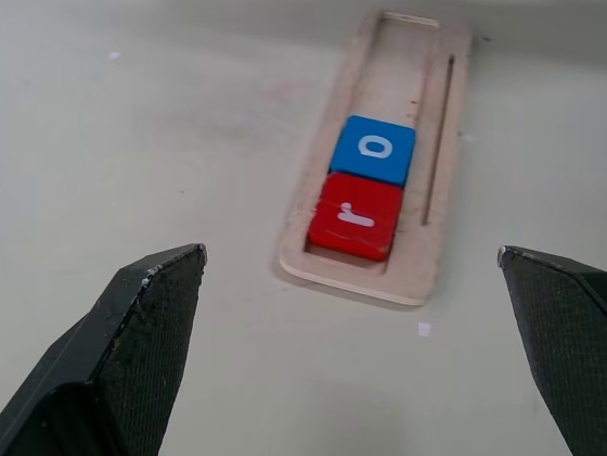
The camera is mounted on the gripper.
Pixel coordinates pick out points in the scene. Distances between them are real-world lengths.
Between point (371, 347) and point (162, 346), the distance is 9 cm.
Comparing how far point (371, 347) and point (192, 102) are from the camera, the farther is point (192, 102).
Comparing how far point (266, 286) and point (131, 60) are from the camera, the nearer is point (266, 286).
Comparing point (247, 204) with point (162, 346), the object at greater depth is point (247, 204).
Going straight from point (247, 204) to point (131, 60) covers 11 cm.
